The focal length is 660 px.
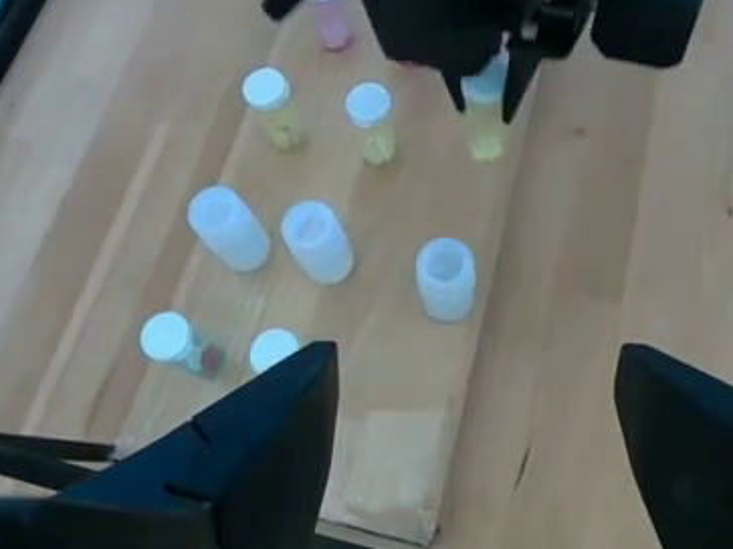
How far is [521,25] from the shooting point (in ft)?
0.834

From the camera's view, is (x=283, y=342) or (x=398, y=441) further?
(x=398, y=441)

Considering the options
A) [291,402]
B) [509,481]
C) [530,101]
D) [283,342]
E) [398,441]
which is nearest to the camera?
[291,402]

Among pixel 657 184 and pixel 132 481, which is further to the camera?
pixel 657 184

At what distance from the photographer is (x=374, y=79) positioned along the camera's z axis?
0.467m

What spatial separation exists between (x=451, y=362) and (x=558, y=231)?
0.446 ft

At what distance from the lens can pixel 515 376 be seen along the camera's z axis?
0.428m

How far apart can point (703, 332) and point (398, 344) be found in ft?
0.678

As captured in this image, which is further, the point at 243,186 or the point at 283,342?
the point at 243,186

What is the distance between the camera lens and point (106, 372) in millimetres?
469

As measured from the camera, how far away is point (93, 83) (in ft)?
1.818

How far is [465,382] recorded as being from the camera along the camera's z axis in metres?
0.390

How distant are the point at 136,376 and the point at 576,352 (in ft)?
0.989

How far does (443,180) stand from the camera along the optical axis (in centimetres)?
43.5

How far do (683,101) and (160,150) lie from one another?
40.7 centimetres

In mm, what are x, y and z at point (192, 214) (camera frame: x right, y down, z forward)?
(-98, -34, 381)

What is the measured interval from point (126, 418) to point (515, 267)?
11.26 inches

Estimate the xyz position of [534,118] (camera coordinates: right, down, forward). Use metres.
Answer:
(0.129, -0.120, 0.490)

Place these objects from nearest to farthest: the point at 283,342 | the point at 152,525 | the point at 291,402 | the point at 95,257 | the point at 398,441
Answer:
1. the point at 152,525
2. the point at 291,402
3. the point at 283,342
4. the point at 398,441
5. the point at 95,257

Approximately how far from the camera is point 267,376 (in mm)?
92

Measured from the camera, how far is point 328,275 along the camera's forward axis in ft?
1.329

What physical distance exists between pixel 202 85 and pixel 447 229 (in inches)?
9.87

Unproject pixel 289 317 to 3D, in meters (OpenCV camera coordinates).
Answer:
(-0.047, 0.027, 0.417)
